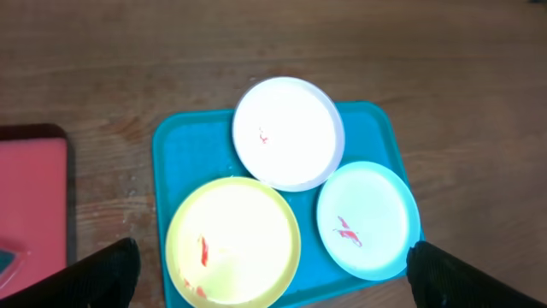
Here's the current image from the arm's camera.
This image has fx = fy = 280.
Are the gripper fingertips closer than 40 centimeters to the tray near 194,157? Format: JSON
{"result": true}
